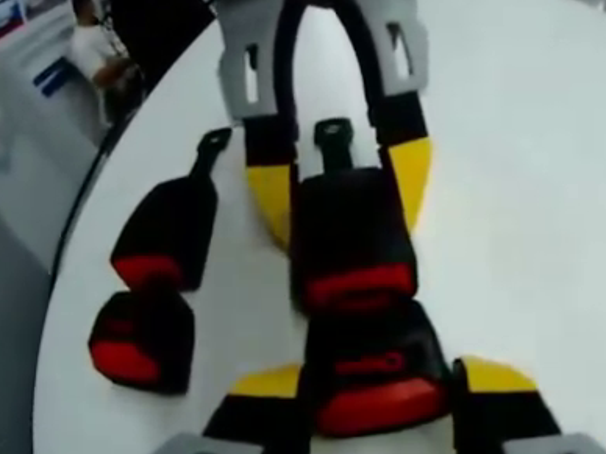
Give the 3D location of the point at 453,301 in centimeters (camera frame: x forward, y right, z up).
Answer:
(13.3, 6.6, -3.4)

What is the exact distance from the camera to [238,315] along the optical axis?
0.504 feet

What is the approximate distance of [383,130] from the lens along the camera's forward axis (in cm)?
13.9

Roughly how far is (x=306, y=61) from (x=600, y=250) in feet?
1.132

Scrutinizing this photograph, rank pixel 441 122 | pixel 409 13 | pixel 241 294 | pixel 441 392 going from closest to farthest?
pixel 441 392 → pixel 409 13 → pixel 241 294 → pixel 441 122

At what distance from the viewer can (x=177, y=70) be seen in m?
0.449

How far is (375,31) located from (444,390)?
14.3cm

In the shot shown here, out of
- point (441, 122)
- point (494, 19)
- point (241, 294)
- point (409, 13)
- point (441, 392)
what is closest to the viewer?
point (441, 392)

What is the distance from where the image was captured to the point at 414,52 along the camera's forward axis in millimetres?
126

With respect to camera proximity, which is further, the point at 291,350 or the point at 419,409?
the point at 291,350

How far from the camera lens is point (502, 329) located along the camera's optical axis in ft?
0.386

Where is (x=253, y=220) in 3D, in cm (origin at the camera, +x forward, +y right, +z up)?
(19.3, -2.9, 0.4)

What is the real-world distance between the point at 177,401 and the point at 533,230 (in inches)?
7.84

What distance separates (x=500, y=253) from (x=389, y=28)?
0.396ft

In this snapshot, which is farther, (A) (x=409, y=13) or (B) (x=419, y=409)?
(A) (x=409, y=13)

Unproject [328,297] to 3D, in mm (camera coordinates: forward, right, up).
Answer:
(125, 9, -27)

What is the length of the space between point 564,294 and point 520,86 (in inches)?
8.92

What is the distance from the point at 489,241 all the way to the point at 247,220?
0.444ft

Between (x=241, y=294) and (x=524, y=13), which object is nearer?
(x=241, y=294)

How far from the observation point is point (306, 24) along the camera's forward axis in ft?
1.573

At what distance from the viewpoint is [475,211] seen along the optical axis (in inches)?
6.37

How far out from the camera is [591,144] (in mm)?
176

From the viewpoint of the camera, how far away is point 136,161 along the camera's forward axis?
0.280 m
